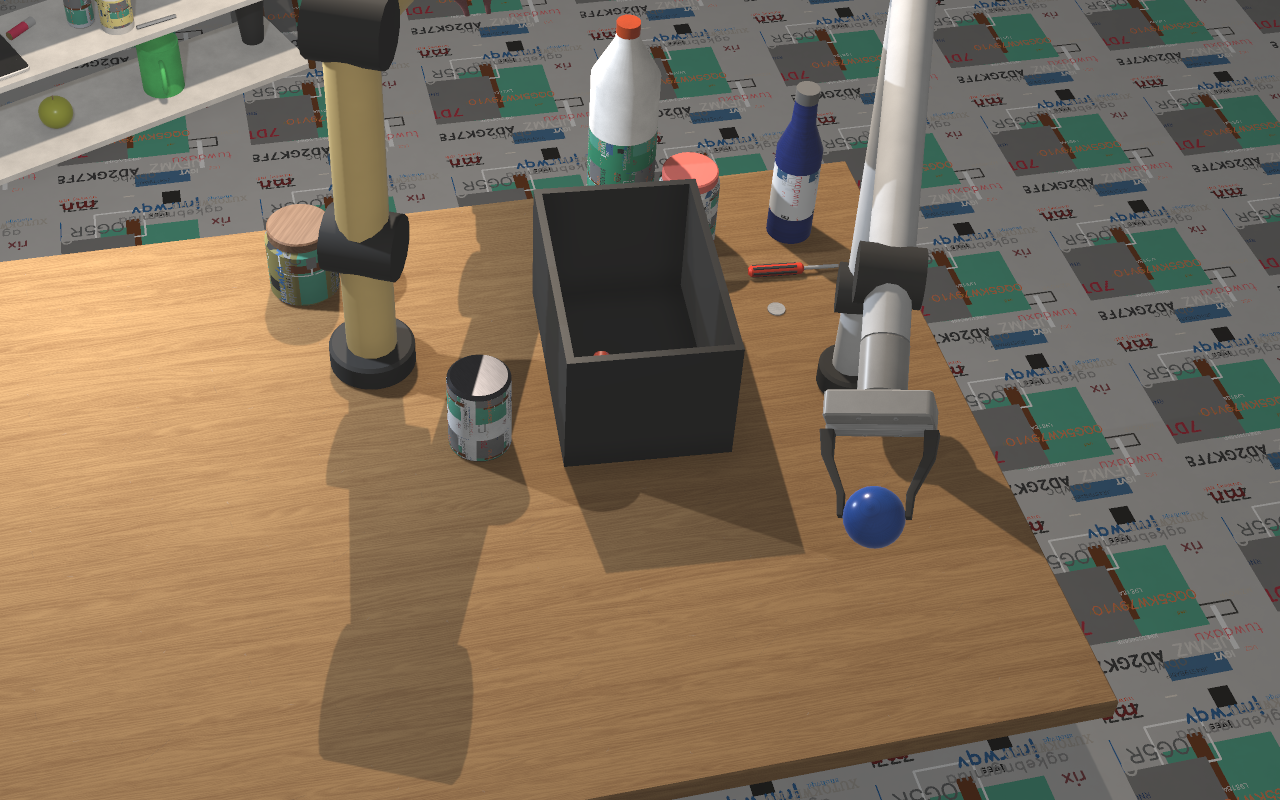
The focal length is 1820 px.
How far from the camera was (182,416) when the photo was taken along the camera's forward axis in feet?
7.03

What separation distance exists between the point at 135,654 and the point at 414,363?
1.656 ft

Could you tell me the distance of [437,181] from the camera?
12.077 ft

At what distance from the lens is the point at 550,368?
2175 millimetres

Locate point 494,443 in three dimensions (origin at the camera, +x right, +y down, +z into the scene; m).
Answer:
(-0.168, 0.050, 2.095)

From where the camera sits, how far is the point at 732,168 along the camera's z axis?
3757mm

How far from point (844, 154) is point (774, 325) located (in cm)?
158.6

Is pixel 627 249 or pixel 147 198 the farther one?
pixel 147 198

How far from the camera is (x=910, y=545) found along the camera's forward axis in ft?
6.76

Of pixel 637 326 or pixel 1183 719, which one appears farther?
pixel 1183 719

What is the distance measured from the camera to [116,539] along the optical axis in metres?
2.01

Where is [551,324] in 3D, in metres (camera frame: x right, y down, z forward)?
(-0.103, -0.088, 2.121)

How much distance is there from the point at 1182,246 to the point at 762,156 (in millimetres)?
869

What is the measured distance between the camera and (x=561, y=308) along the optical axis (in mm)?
2055

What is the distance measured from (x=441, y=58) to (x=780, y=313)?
1879mm

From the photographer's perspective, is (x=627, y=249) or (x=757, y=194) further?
(x=757, y=194)

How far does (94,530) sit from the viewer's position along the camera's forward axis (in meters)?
2.02
